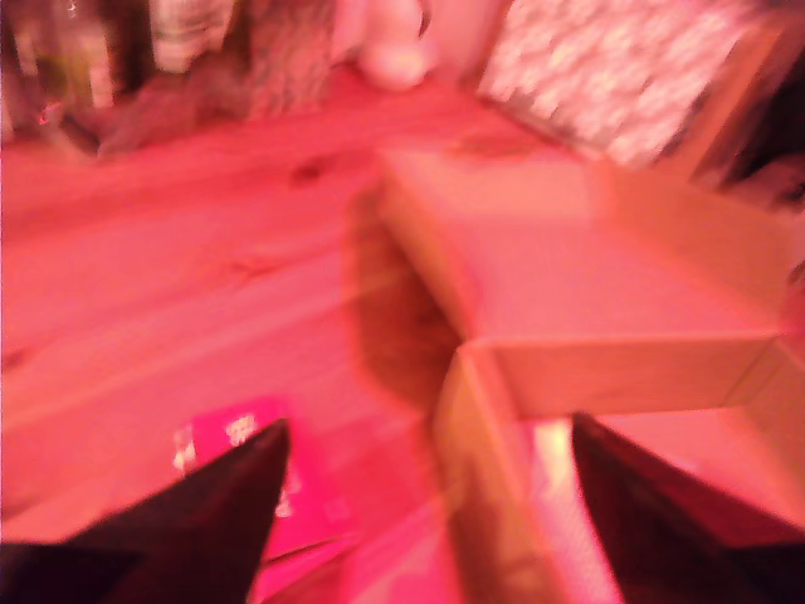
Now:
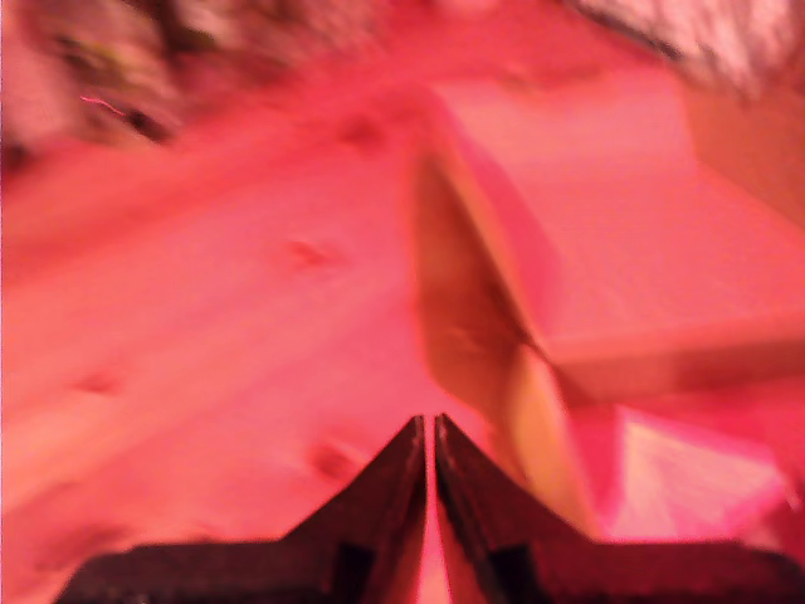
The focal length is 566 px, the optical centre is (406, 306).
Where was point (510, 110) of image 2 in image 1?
[452, 167]
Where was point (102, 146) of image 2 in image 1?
[49, 155]
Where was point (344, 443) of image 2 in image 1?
hidden
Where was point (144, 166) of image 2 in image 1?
[91, 177]
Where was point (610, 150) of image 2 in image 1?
[538, 209]
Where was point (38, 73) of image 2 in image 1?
out of view
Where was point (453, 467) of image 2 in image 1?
on the gripper
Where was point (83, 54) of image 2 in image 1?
[48, 64]
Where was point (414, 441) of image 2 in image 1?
on the gripper
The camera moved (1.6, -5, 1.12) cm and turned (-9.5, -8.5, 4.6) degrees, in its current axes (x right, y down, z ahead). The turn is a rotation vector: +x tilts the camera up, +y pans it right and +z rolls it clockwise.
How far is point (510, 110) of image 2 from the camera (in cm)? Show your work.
Match in image 1: (452, 167)
Lens distortion: small
Without the rotation = (452, 167) rotated by (9.5, 8.5, -4.6) degrees = (527, 51)
Parallax in y = 51 − 110 = -59 px
Pixels from centre = 51 − 306 = -255 px
Depth = (focal length × move down − pixels from centre × move ahead) ÷ parallax = (566 × (-5) − (-255) × 1.12) ÷ (-59) = (-2830 − (-285.6)) ÷ (-59) = -2544.4 ÷ (-59) = 43.1 cm
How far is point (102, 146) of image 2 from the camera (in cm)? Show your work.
Match in image 1: (49, 155)
Lens distortion: small
Without the rotation = (49, 155) rotated by (9.5, 8.5, -4.6) degrees = (128, 92)
Parallax in y = 92 − 146 = -54 px
Pixels from centre = 92 − 306 = -214 px
Depth = (focal length × move down − pixels from centre × move ahead) ÷ parallax = (566 × (-5) − (-214) × 1.12) ÷ (-54) = (-2830 − (-239.68)) ÷ (-54) = -2590.32 ÷ (-54) = 48.0 cm
